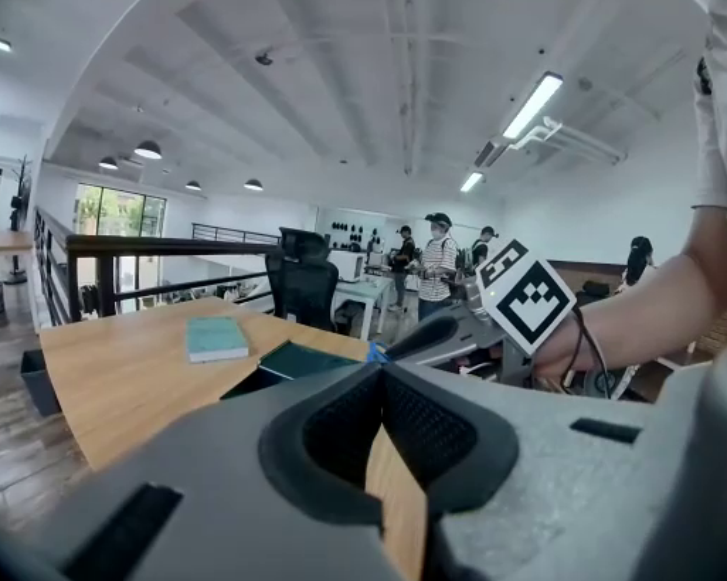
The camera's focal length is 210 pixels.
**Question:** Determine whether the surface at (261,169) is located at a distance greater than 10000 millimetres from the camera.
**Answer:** No

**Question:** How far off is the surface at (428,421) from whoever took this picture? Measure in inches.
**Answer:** Somewhere near 3.2 inches.

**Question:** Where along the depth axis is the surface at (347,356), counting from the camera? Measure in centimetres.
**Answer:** 71.5 centimetres or so.

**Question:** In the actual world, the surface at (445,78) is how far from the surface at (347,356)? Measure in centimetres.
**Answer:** Somewhere around 337.8 centimetres.

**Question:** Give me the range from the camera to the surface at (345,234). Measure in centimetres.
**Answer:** About 582.7 centimetres.

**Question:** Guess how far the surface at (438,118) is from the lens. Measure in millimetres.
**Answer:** The depth is 2803 millimetres.

